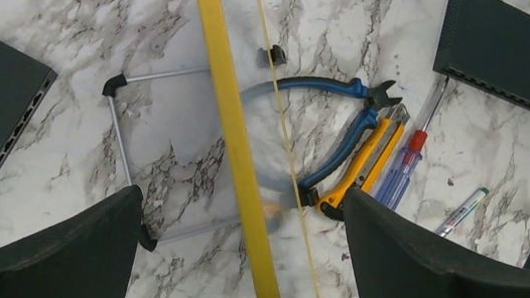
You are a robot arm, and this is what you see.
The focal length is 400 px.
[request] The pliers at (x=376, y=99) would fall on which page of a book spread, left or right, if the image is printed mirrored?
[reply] left
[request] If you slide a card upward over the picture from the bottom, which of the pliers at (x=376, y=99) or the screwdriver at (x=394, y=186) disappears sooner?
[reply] the screwdriver
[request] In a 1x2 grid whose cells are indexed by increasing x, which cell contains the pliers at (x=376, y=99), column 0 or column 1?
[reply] column 1
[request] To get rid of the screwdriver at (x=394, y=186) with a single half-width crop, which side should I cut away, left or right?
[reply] right
